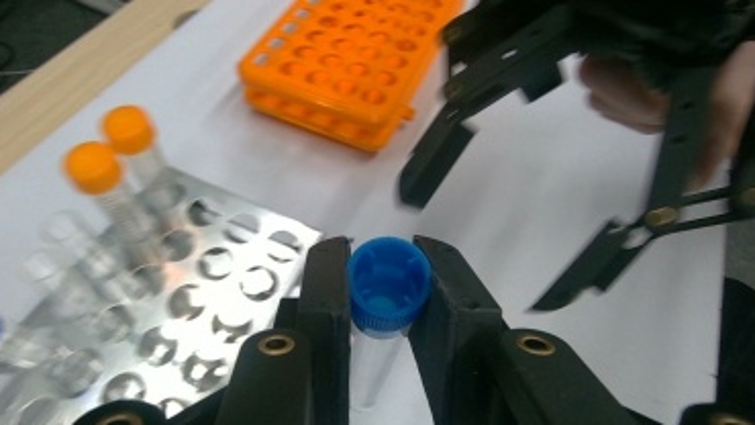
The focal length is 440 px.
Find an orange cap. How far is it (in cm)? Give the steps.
Position in the image: (94, 168)
Edges: (82, 146), (104, 190)
Size in pixels = sqrt((104 - 82)^2 + (190 - 146)^2) = 49 px
Real size: about 2.0 cm
Depth = focal length * real size / size in pixels = 440 * 2.0 / 49 = 18.0 cm
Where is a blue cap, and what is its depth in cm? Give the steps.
Position in the image: (388, 264)
Edges: (388, 238), (388, 332)
Size in pixels = 332 - 238 = 94 px
Real size: about 2.0 cm
Depth = focal length * real size / size in pixels = 440 * 2.0 / 94 = 9.4 cm
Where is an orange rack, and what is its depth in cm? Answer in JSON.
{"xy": [333, 66], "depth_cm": 34.0}
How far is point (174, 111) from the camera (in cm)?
36.9
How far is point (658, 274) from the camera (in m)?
0.31
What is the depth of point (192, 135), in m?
0.36
